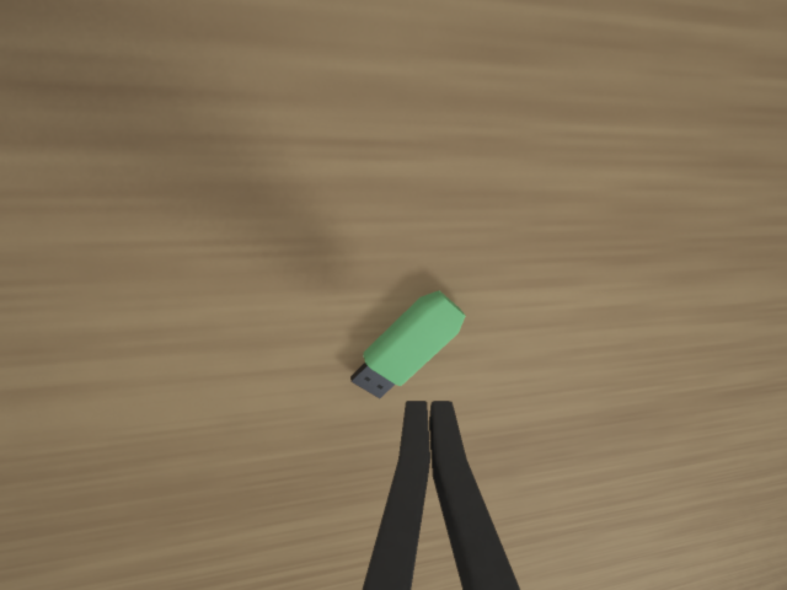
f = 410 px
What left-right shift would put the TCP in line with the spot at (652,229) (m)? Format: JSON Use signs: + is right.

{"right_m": 0.082}

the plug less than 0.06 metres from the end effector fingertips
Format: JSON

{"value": true}

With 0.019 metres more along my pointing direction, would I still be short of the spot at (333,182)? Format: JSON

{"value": true}

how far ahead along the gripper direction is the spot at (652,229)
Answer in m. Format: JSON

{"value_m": 0.059}

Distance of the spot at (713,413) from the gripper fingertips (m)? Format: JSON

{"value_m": 0.187}

